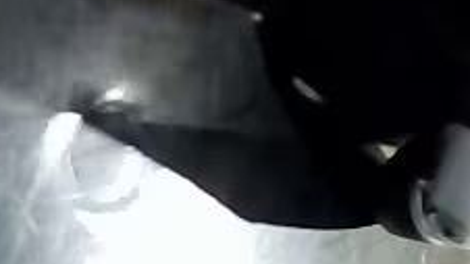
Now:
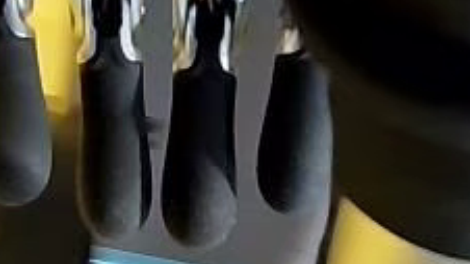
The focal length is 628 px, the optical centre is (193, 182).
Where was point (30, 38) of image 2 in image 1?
moved
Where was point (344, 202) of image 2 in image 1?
on the gripper
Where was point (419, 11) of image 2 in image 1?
on the gripper
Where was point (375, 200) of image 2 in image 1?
on the gripper
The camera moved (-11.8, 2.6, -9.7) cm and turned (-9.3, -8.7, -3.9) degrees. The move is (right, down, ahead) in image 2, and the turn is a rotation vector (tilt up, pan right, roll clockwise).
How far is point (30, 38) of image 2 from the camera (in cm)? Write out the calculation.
In image 1: it moved, so can't triangulate
Depth by eye ≈ 11.6 cm
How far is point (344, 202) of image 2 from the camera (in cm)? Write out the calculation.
In image 1: it moves with the camera, so can't triangulate
Depth by eye ≈ 8.1 cm
